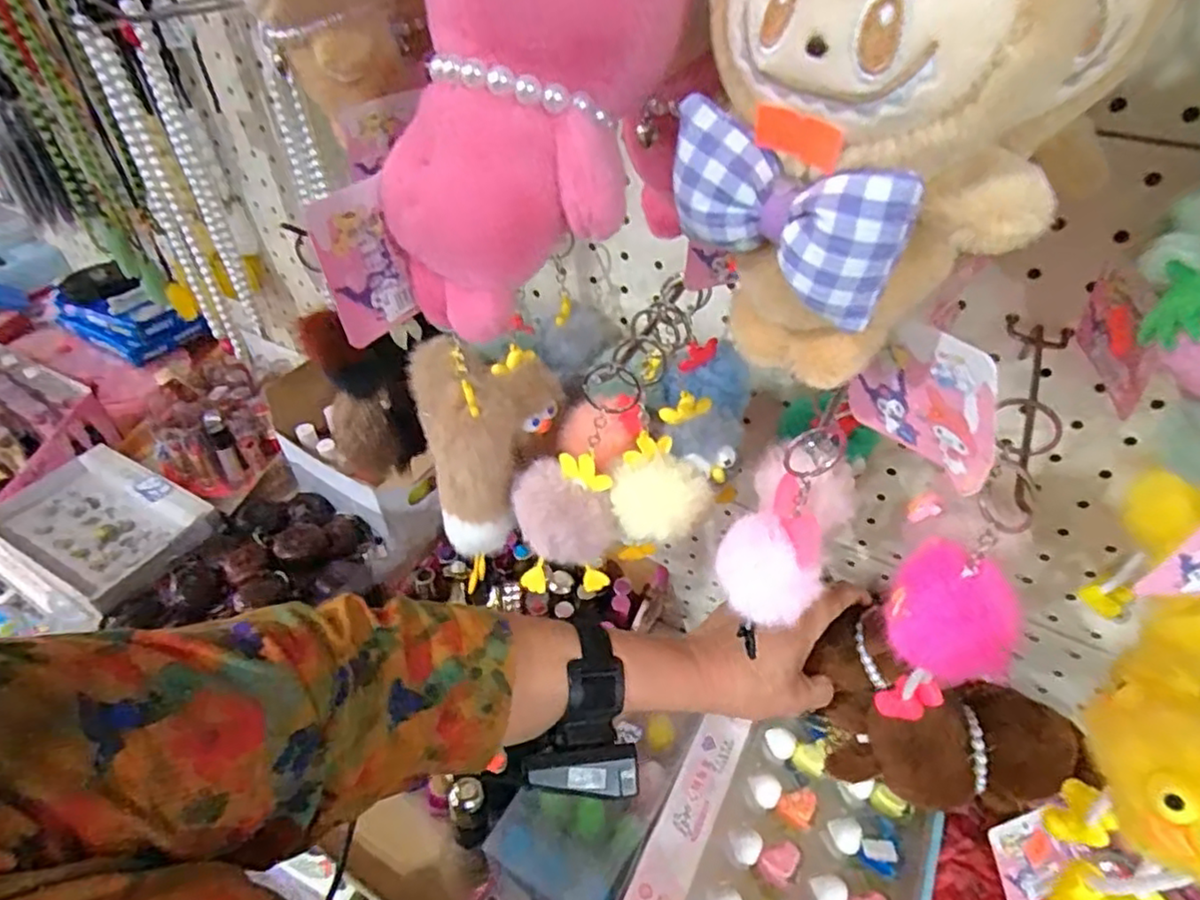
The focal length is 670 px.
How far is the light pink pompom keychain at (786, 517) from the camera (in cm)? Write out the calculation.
Endpoints: (834, 432), (741, 618)
Physical size ≈ 10.2 cm
Size in the image = √((834 − 741)² + (618 − 432)²) = 208 px
Depth = focal length × physical size ÷ size in the image = 670 × 10.2 ÷ 208 = 32.9 cm
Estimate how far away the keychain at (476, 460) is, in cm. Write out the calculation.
Endpoints: (441, 334), (494, 554)
Physical size ≈ 14.3 cm
Size in the image = √((494 − 441)² + (554 − 334)²) = 226 px
Depth = focal length × physical size ÷ size in the image = 670 × 14.3 ÷ 226 = 42.4 cm
